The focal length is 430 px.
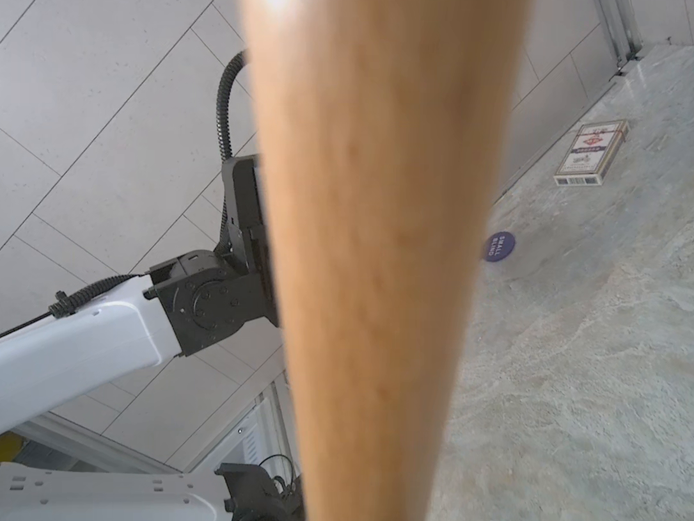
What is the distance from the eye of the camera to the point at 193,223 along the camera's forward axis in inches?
25.19

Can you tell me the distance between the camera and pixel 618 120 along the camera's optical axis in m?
0.60

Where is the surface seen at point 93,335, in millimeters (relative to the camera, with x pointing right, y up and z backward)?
(-190, -53, -326)

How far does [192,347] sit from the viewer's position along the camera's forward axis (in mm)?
361

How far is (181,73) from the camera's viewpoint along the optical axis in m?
0.57

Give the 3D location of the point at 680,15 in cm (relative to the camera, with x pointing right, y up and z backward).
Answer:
(44.7, 30.5, -58.1)

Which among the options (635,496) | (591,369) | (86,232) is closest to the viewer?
(635,496)

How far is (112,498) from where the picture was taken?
0.36m

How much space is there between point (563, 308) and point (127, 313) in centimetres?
43.8

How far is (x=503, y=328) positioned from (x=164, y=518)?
1.321ft

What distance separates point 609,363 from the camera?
40.9cm

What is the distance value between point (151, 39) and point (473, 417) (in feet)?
1.86

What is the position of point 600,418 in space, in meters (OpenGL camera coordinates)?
(0.235, -0.138, -0.384)

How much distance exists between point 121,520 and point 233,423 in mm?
430

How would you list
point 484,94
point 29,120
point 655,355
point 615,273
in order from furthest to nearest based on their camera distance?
point 29,120 → point 615,273 → point 655,355 → point 484,94

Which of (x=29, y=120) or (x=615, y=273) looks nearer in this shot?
(x=615, y=273)

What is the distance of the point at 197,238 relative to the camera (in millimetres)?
650

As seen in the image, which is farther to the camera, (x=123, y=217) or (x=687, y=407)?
(x=123, y=217)

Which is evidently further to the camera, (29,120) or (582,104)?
(582,104)

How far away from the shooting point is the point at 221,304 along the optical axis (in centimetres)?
36.4

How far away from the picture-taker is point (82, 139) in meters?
0.56

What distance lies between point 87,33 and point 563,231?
620 millimetres

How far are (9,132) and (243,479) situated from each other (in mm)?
476
